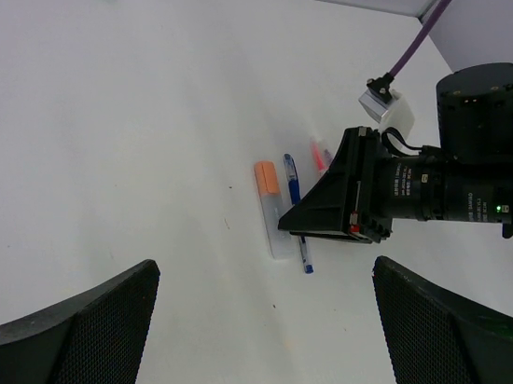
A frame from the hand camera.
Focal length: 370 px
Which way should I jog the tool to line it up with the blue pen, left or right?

right

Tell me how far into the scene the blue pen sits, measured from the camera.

0.447m

